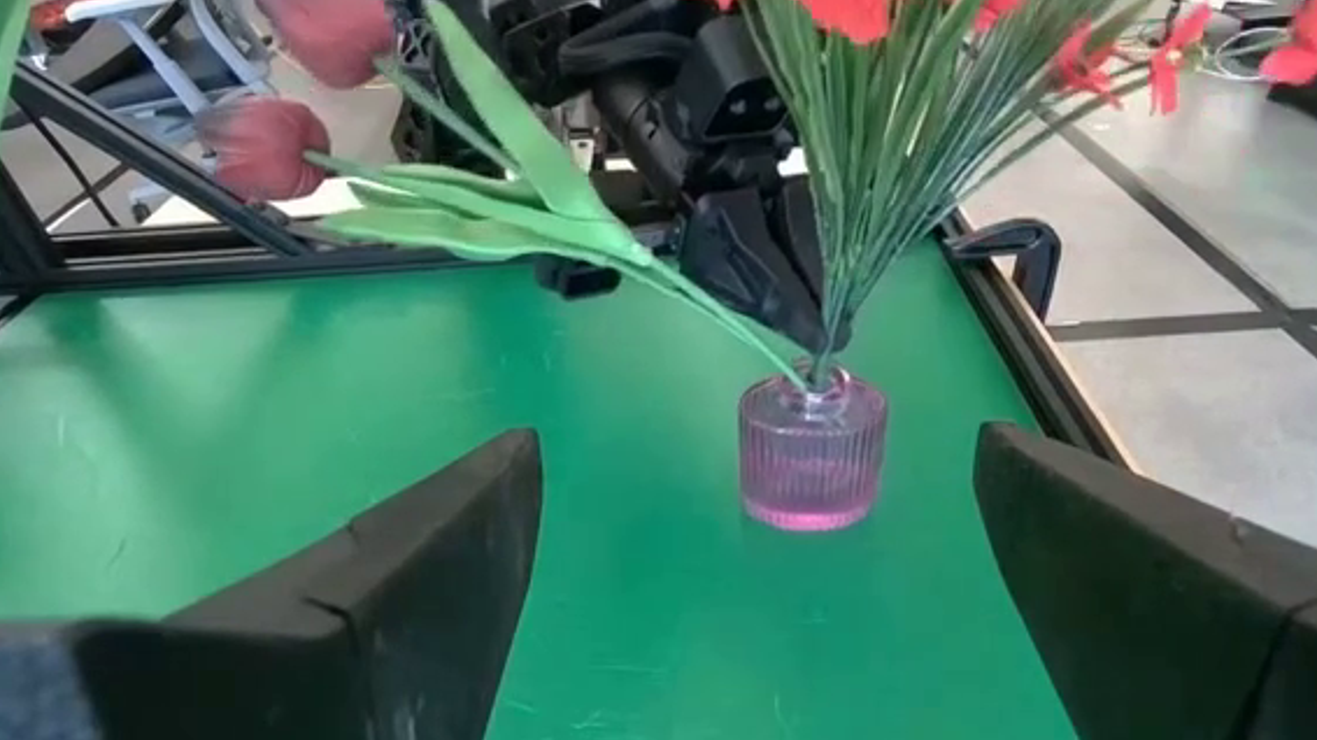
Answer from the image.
Query: Which side of the image would the dark red tulip stems at 440,201 move toward on its way to the pink vase at 815,450, the left or the right?
A) left
B) right
Result: B
Query: Would the robot find the pink vase at 815,450 too wide for its fingers, which open to 3.4 cm?
A) No
B) Yes
Result: B
Query: In the image, should the pink vase at 815,450 move up or down to reach the dark red tulip stems at 440,201?
A) down
B) up
Result: B
